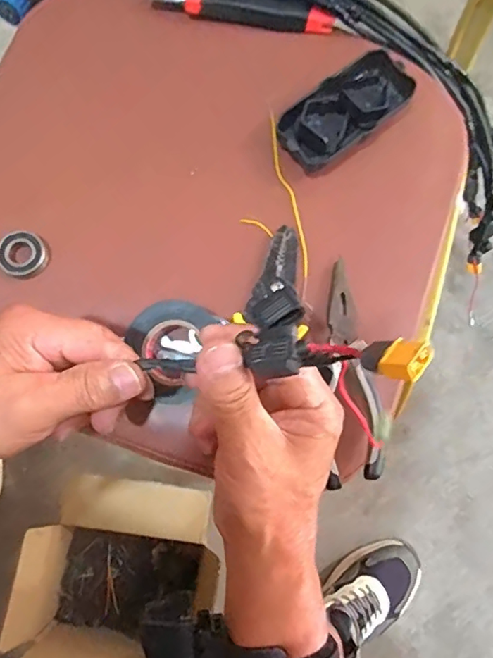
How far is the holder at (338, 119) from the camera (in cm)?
40.4
